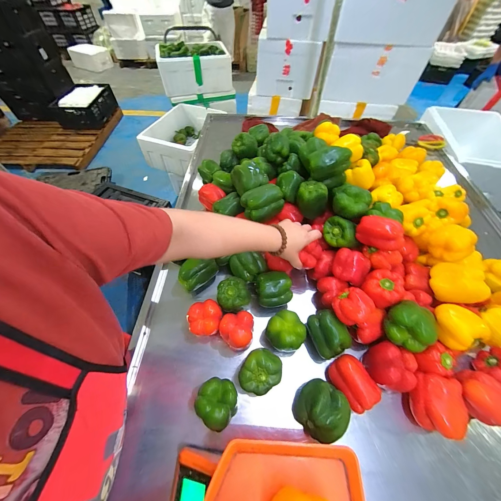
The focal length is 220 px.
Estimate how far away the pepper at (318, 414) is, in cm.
41.9
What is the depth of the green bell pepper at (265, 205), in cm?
60.9
